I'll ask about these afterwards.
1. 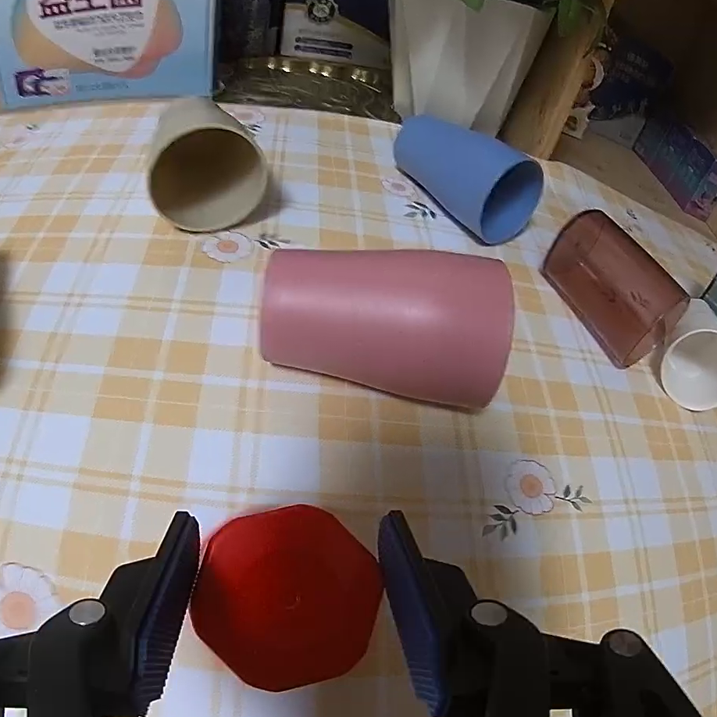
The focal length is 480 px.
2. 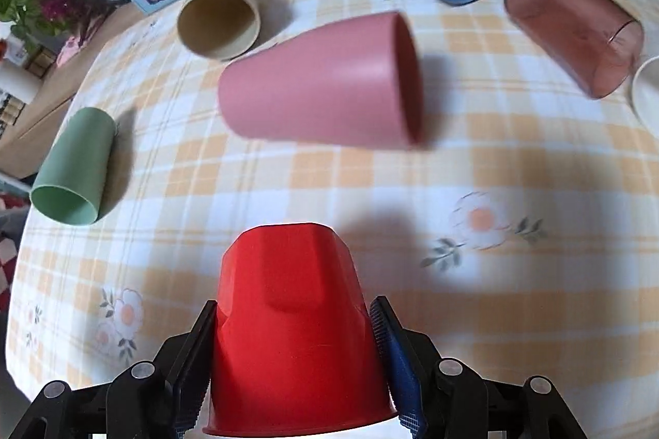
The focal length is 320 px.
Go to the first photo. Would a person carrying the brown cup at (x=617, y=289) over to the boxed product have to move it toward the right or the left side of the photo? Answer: left
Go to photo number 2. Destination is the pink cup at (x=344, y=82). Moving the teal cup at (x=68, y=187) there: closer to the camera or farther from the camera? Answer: closer
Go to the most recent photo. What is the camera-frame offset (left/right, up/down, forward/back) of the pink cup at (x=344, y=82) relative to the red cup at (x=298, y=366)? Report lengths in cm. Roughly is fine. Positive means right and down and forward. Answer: +2, -10, +5
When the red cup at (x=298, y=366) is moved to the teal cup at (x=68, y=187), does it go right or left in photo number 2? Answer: left
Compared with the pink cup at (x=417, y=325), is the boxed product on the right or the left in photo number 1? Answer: left
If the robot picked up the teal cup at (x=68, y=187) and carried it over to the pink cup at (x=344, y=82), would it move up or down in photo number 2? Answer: up
